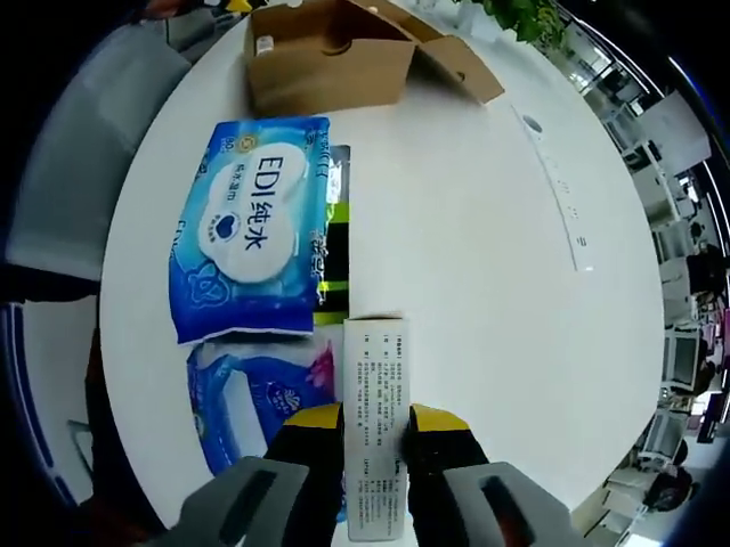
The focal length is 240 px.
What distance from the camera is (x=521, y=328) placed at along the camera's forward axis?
19.9 centimetres

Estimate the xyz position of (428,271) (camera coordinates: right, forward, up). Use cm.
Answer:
(4.2, 19.0, 1.7)

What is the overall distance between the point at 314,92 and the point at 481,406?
327mm

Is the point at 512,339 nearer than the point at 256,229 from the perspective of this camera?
No

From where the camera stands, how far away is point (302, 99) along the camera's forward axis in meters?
0.167

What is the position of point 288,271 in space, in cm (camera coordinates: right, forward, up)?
(-5.1, 13.3, 1.2)

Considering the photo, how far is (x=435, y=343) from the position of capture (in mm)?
183

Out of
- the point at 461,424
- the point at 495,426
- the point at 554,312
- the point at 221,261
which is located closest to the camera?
the point at 461,424

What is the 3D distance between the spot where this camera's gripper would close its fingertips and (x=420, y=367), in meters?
0.056

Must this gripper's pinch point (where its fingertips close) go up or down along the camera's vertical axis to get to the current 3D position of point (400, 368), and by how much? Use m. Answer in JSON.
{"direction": "up", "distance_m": 0.025}

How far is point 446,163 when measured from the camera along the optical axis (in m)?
0.211

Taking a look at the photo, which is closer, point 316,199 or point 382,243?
point 316,199

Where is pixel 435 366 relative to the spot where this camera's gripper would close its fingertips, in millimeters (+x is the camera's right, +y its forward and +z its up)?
(35, 52, -2)

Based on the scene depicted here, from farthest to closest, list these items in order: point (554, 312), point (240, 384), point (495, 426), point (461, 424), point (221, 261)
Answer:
point (554, 312) > point (495, 426) > point (221, 261) > point (240, 384) > point (461, 424)

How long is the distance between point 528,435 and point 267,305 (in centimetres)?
27.3

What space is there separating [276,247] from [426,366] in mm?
137

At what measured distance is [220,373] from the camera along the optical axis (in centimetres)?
10.4

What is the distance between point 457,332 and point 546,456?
219 mm

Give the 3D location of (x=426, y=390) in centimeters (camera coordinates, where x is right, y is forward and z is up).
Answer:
(3.9, 17.6, -7.6)

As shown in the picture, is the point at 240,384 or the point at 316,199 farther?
the point at 316,199

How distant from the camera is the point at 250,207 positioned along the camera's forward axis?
134 mm

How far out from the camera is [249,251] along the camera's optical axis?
0.426 feet

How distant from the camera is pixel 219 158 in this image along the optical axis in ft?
0.460

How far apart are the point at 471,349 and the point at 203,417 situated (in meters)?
0.199

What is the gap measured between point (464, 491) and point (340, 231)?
0.571 feet

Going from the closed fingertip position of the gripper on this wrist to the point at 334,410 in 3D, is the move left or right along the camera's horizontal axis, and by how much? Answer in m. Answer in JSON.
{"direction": "left", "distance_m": 0.029}

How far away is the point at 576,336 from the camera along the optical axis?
0.213 m
